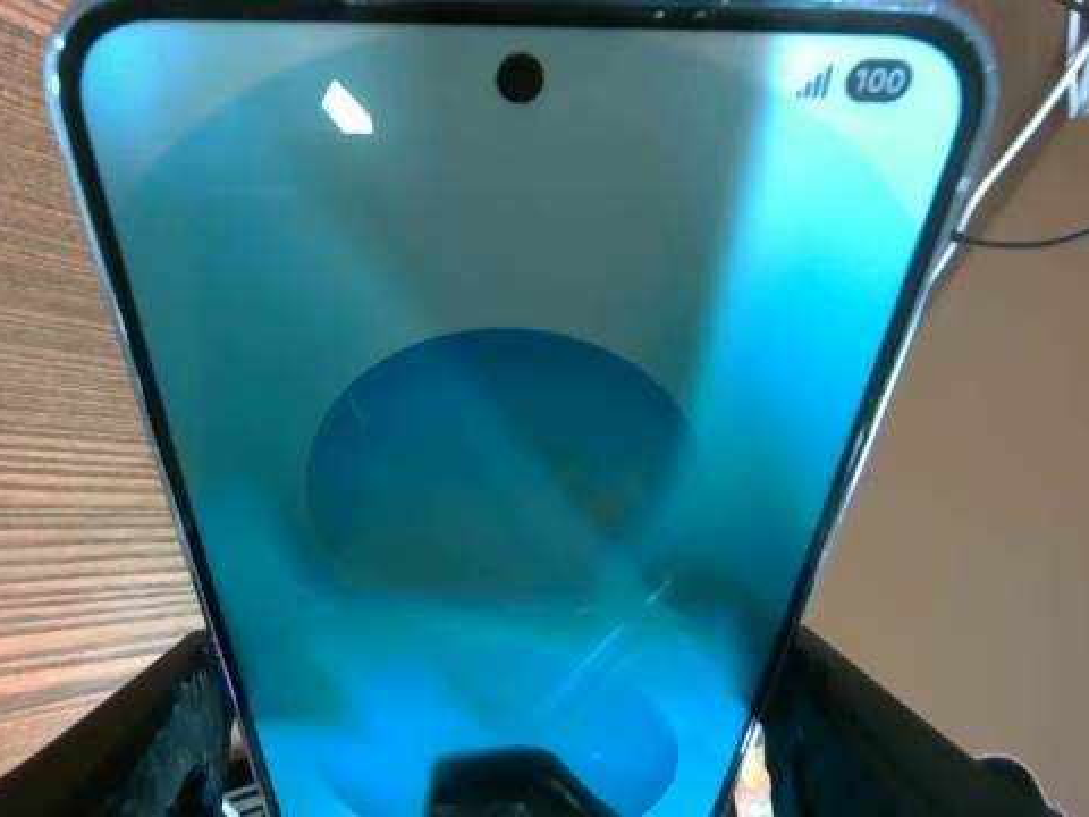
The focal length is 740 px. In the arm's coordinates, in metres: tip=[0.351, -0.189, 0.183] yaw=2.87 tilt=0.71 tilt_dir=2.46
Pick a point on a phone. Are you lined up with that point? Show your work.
Phone: pixel (520, 241)
Going straight down, the gripper lands at: (491, 670)
Gap right in the image ≈ 0.008 m
Gap up in the image ≈ 0.056 m
Image right, in the arm's axes = (cos(yaw), sin(yaw)) = (cos(2.87), sin(2.87)) = (-0.963, 0.268)
Image up, in the arm's axes = (-sin(yaw), cos(yaw)) = (-0.268, -0.963)
Move = gap right · image right + gap up · image up = 0.008 · (-0.963, 0.268) + 0.056 · (-0.268, -0.963) = (-0.023, -0.052) m
New position = tip + move = (0.351, -0.189) + (-0.023, -0.052) = (0.328, -0.241) m
Distance to move = √((-0.023)² + (-0.052)²) = 0.057 m
Lined up (within 0.02 m)? 0.057 ≥ 0.02, so no
